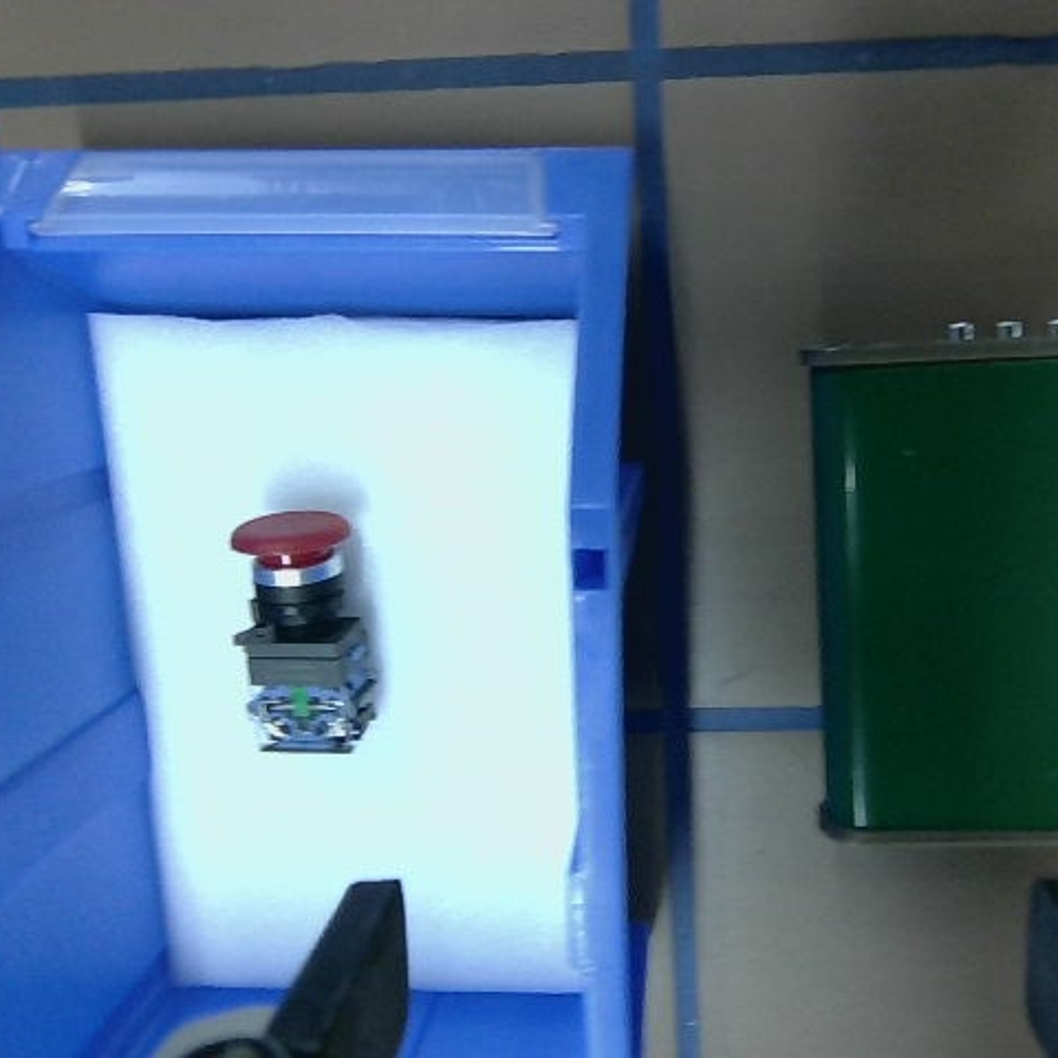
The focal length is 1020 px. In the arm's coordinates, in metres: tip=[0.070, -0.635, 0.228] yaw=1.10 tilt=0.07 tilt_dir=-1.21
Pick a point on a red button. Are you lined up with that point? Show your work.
Red button: pixel (292, 538)
Going straight down, the gripper lands at: (714, 582)
Error right in the image: about -0.134 m
Error up in the image: about 0.030 m
Image right, in the arm's axes = (cos(yaw), sin(yaw)) = (cos(1.10), sin(1.10)) = (0.454, 0.891)
Image up, in the arm's axes = (-sin(yaw), cos(yaw)) = (-0.891, 0.454)
Move = error right * image right + error up * image up = -0.134 * (0.454, 0.891) + 0.030 * (-0.891, 0.454) = (-0.088, -0.106) m
New position = tip + move = (0.070, -0.635) + (-0.088, -0.106) = (-0.018, -0.741) m
Distance to move = sqrt((-0.088)^2 + (-0.106)^2) = 0.138 m
Lined up (within 0.02 m)? 0.138 >= 0.02, so no
